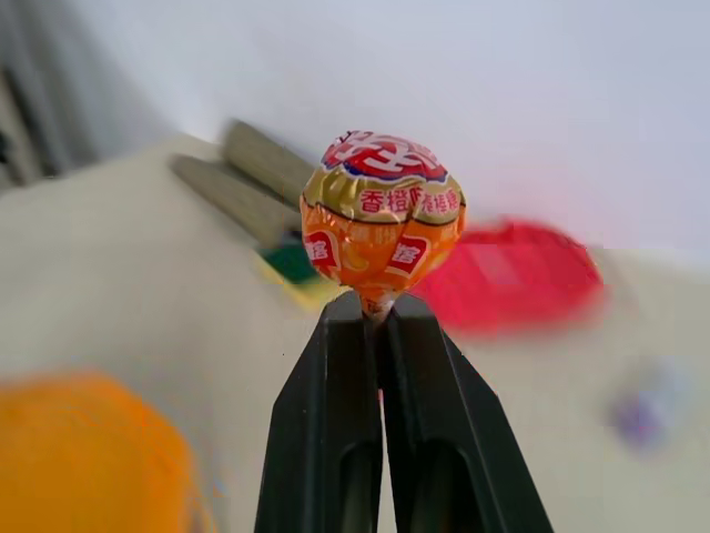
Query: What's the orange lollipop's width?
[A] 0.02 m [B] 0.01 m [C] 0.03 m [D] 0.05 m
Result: C
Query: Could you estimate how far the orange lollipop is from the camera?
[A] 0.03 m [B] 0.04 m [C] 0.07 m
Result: C
